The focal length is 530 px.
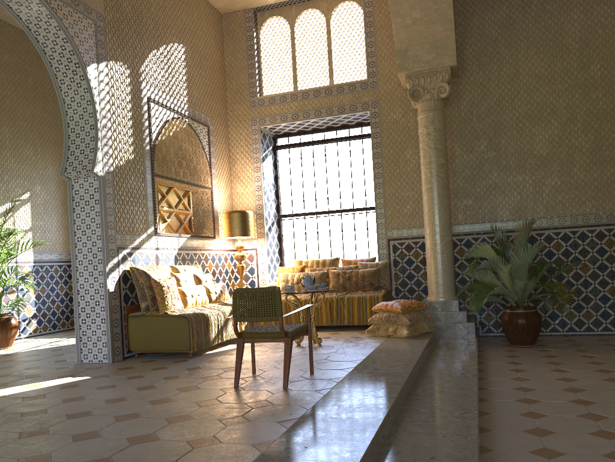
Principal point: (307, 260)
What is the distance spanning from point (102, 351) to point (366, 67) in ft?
28.7

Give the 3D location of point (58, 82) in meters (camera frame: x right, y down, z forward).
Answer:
(-4.13, -2.95, 8.83)

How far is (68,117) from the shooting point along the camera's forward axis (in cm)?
898

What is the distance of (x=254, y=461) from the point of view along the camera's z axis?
3963 mm

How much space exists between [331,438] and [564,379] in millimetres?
4592

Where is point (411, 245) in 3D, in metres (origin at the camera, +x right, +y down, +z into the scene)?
(2.40, -0.35, 12.24)

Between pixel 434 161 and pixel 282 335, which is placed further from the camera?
pixel 434 161

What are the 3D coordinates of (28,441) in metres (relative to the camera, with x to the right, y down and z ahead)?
(-2.50, 1.62, 4.76)

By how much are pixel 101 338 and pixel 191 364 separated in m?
1.74

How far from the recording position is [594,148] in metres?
11.1

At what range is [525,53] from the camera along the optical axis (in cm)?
1147

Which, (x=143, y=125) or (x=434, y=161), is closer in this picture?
(x=143, y=125)

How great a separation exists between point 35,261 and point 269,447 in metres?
11.8

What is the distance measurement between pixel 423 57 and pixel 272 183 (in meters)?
4.99

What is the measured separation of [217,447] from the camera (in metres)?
4.33

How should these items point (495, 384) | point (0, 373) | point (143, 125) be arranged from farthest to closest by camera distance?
point (143, 125), point (0, 373), point (495, 384)

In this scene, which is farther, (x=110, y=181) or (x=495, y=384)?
(x=110, y=181)

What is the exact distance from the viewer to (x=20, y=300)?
11.9 metres

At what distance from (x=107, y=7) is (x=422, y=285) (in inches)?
330

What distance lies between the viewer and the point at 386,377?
6593 mm

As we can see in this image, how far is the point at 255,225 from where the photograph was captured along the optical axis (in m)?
13.4

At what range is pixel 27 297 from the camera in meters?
13.6

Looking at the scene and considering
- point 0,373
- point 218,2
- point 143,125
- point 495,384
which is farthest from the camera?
point 218,2
